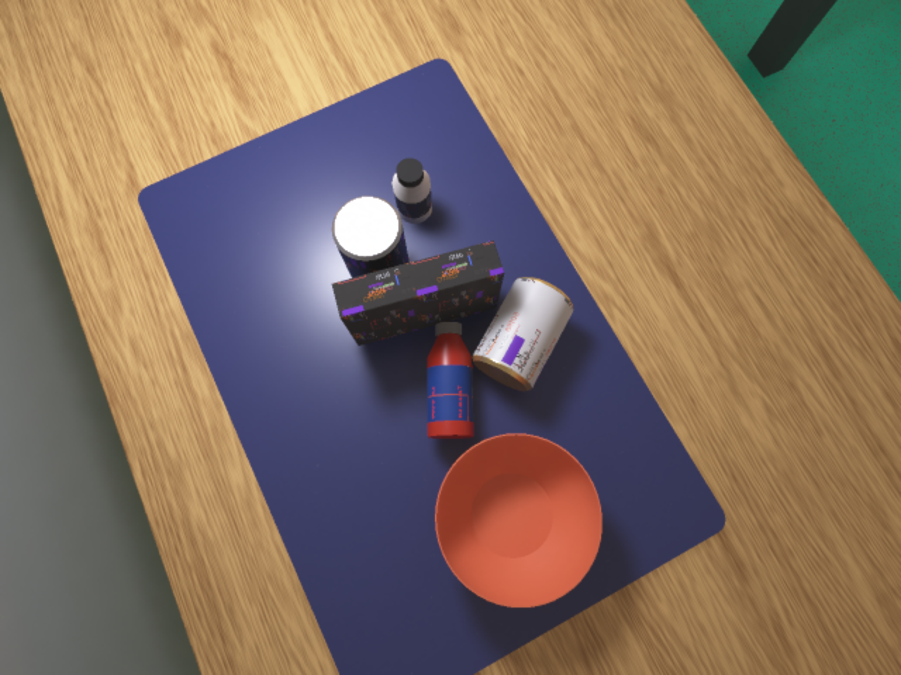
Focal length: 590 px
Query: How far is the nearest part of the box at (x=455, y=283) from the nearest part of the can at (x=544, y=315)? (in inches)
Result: 0.3
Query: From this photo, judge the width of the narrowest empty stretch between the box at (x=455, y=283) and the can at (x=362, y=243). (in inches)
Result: 0.7
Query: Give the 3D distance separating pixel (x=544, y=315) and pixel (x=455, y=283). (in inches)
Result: 4.2
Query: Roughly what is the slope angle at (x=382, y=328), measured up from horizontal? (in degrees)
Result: 90
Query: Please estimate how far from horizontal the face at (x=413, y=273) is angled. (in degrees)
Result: 0
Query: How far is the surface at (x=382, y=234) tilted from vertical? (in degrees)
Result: 90
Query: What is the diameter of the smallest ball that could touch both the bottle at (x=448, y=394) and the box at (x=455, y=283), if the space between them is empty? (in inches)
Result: 0.3
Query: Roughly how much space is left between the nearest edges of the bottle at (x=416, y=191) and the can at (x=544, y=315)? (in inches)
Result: 5.6
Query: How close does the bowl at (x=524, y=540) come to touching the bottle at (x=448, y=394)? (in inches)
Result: 0.6
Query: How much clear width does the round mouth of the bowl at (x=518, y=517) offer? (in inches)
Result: 6.4
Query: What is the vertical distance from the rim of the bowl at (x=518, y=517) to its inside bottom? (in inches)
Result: 2.6
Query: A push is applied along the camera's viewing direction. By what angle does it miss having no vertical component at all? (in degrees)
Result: 76
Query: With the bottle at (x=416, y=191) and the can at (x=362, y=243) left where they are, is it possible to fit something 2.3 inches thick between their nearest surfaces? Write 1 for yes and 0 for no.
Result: 0
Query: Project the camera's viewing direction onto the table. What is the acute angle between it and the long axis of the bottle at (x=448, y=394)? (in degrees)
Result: 0
